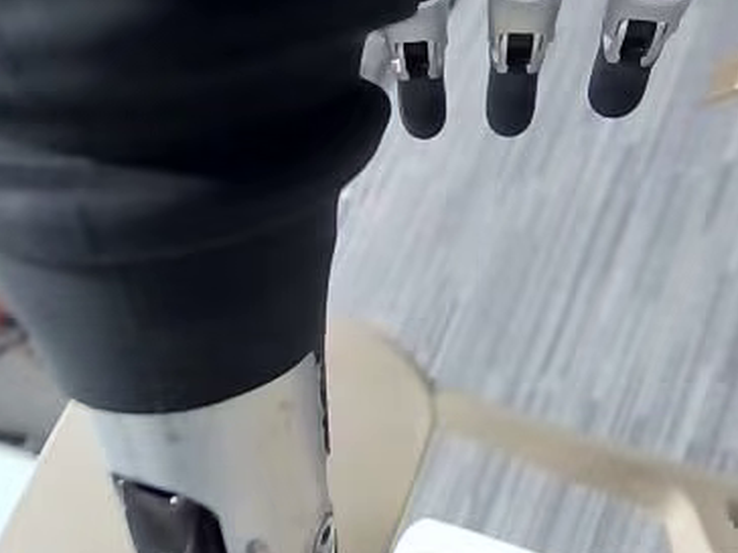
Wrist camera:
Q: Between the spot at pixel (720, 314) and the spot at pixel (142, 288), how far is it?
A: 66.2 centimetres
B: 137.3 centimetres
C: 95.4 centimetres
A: C
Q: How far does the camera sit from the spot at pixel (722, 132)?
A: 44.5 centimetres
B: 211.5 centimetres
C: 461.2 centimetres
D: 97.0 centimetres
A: D
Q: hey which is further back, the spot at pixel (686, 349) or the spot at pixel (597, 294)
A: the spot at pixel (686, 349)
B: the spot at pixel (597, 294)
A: B
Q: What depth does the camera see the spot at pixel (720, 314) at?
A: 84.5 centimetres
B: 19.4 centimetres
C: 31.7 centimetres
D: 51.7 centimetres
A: A
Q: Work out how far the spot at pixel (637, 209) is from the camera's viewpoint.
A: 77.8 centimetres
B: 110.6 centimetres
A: B
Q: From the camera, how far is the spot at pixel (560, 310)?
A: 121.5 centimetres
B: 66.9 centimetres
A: A
